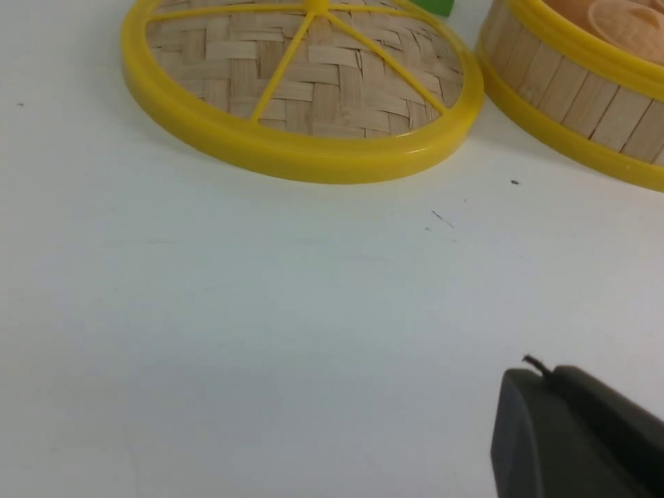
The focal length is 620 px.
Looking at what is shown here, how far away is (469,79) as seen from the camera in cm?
39.3

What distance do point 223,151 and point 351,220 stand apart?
2.91 inches

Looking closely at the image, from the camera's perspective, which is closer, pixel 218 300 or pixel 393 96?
pixel 218 300

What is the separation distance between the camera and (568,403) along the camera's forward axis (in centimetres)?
10.3

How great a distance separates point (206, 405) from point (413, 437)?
0.075 meters

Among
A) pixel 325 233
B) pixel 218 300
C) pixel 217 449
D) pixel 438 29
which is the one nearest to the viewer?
pixel 217 449

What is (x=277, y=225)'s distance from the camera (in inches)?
11.48

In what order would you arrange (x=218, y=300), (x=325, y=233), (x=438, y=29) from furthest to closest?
(x=438, y=29), (x=325, y=233), (x=218, y=300)

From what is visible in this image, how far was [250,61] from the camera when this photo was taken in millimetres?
337

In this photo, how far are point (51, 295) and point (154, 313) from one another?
1.58 inches

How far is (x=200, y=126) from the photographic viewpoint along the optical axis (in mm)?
312

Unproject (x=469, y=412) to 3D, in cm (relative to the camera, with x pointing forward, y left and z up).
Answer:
(23.9, -5.2, -6.2)

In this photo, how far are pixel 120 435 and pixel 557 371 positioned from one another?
5.84 inches

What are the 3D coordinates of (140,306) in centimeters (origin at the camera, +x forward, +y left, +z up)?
(24.3, 7.6, -2.3)

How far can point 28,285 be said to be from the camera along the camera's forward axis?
0.787ft

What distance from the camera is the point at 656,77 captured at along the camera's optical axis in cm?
33.9

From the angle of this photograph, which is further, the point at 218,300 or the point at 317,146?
the point at 317,146

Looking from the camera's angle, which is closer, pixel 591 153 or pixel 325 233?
pixel 325 233

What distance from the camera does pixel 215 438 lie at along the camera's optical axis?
0.691 ft

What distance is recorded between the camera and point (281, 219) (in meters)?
0.295

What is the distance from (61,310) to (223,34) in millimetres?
189

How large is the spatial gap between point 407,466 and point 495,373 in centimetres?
6.0

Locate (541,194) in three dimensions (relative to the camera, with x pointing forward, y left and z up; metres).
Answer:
(0.351, -0.114, 0.030)
